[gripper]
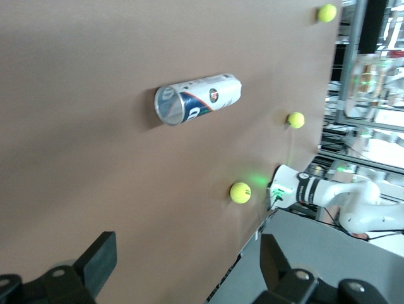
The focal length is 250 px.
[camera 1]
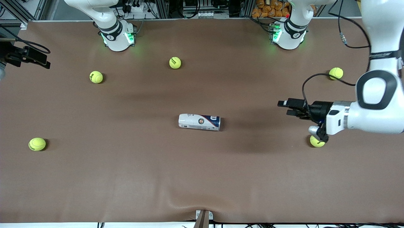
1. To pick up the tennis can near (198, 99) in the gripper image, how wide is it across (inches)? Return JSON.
{"value_in": 2.8}
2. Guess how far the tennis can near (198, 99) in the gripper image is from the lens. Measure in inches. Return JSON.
{"value_in": 18.5}
